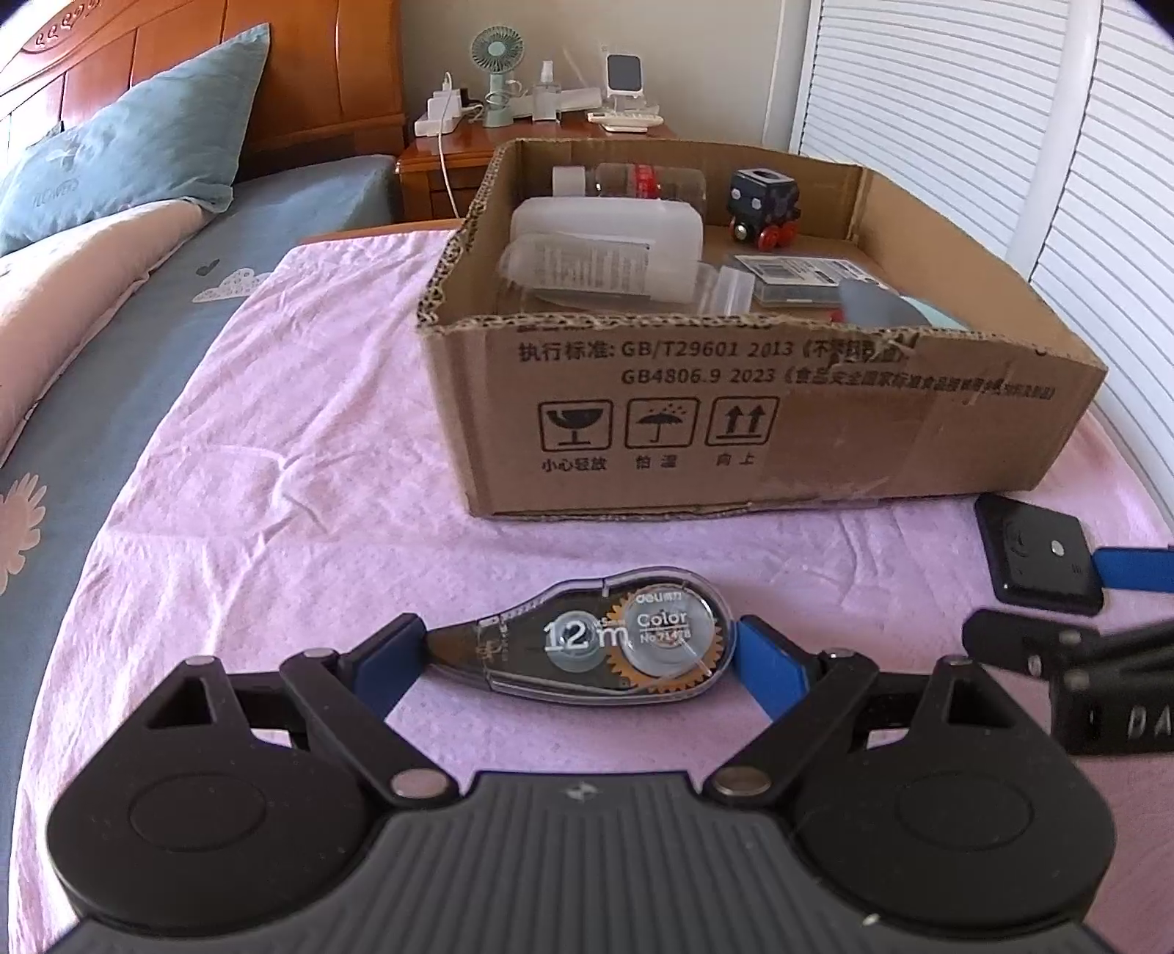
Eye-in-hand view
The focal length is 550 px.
the correction tape longest dimension (cm) ... 7.8
the pink sheet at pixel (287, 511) camera distance (cm) ... 18.1
lens-to-cardboard box distance (cm) ... 14.5
the correction tape depth from viewpoint (cm) ... 13.8
